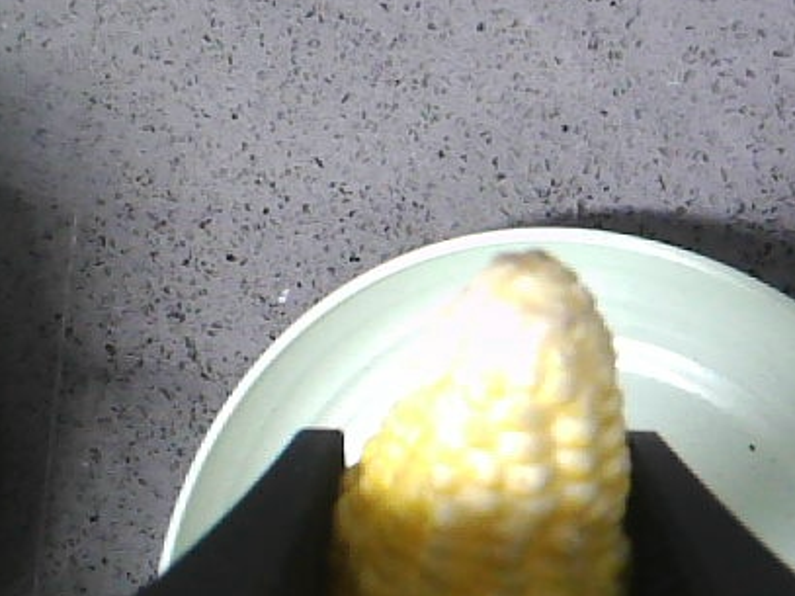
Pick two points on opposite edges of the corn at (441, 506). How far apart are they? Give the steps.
Actual span ≈ 3.0 cm
Endpoints: (339, 502), (622, 514)
Span in pixels = √((622 - 339)² + (514 - 502)²) = 283 px
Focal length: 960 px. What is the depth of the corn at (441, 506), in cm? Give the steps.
Distance from the camera = focal length · actual span / span in pixels = 960 · 3.0 / 283 = 10.2 cm
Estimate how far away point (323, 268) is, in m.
0.27
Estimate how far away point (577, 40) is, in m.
0.25
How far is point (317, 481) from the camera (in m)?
0.10
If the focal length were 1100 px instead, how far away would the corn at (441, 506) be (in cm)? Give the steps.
Distance from the camera = focal length · actual span / span in pixels = 1100 · 3.0 / 283 = 11.7 cm
